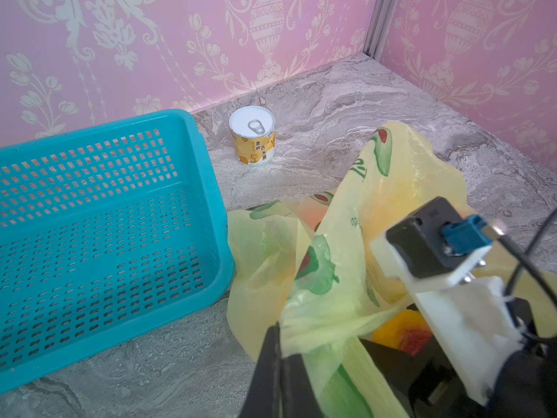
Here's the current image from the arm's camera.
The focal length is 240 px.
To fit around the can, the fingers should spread 7 centimeters.
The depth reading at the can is 39 centimeters.
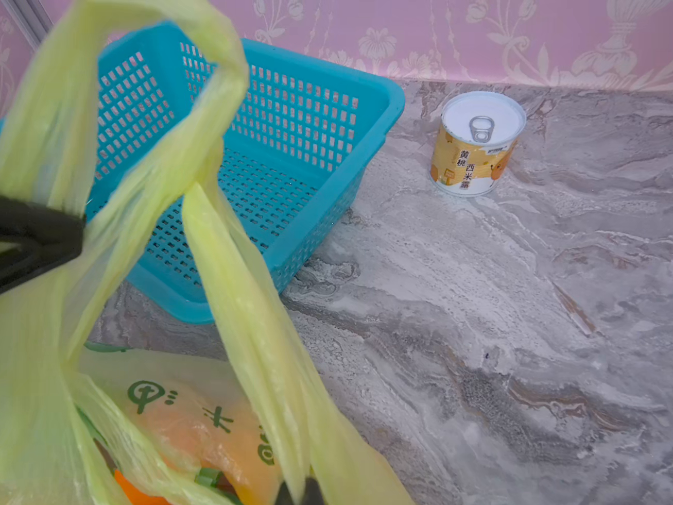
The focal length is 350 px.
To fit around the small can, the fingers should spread 7 centimeters.
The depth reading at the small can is 33 centimeters.
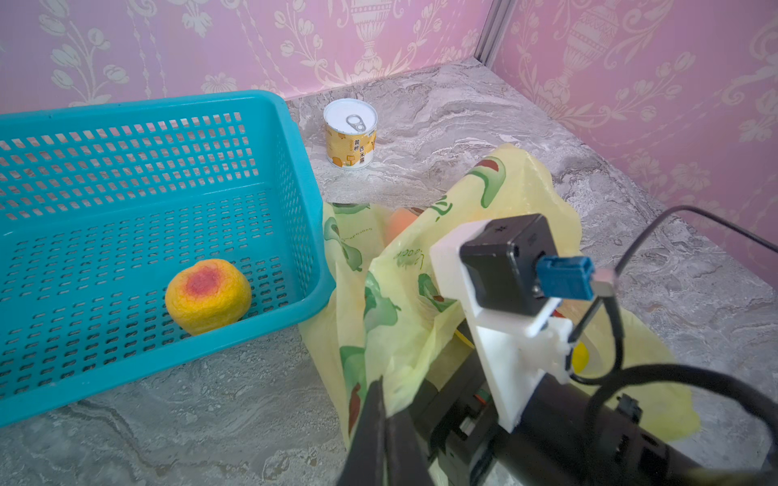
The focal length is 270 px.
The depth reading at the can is 38 centimeters.
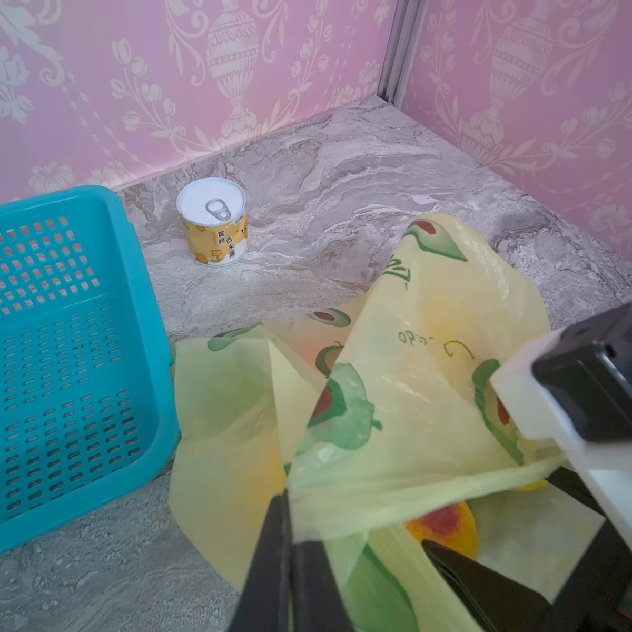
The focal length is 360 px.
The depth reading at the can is 39 centimeters.
